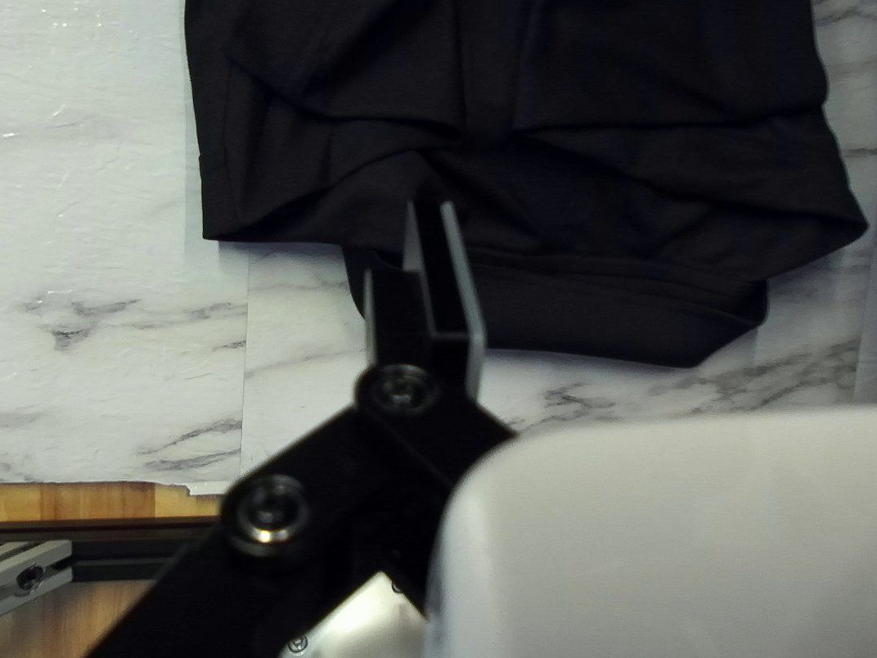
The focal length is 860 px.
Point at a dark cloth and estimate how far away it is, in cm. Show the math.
Pixel: (501, 33)
Edges: (191, 69), (823, 69)
Apparent size = 823 - 191 = 632 px
Real size ≈ 27.7 cm
Depth = focal length × real size / apparent size = 860 × 27.7 / 632 = 37.7 cm
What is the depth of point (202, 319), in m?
0.384
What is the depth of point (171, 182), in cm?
37.4
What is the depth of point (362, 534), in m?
0.100
